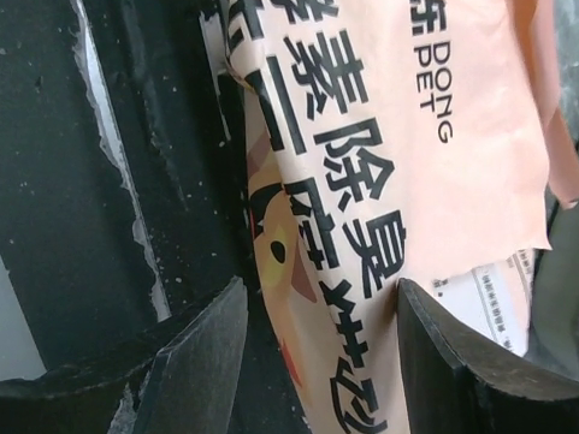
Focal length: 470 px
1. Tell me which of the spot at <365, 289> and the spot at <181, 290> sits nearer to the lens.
the spot at <365, 289>
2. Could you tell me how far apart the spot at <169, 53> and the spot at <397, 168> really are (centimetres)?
13.8 cm
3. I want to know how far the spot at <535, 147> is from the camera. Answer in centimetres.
16.7 cm
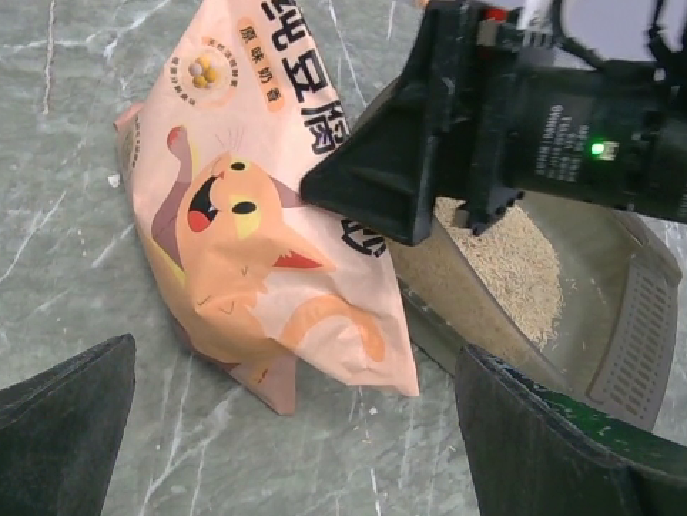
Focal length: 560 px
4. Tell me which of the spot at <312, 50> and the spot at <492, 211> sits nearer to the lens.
the spot at <492, 211>
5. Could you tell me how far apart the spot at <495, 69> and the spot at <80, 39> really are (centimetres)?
33.8 cm
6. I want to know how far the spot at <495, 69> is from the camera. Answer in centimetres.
23.6 cm
